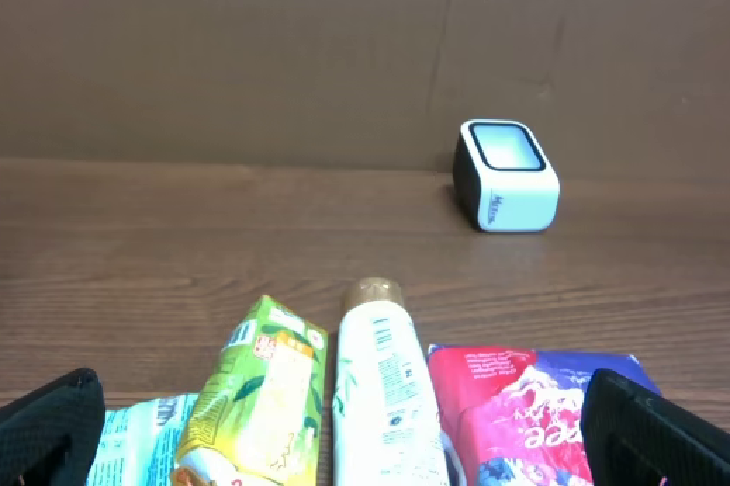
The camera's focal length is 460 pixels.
how far to the pouch at (266, 401) from gripper tips in each direction About 3.5 cm left, 11.2 cm down and 10.6 cm forward.
Distance from the jaw tips to the scanner at (507, 176) along the approach axis? Around 38.6 cm forward.
Tell me whether the scanner at (507, 176) sits left of the fingers. Return a boolean. false
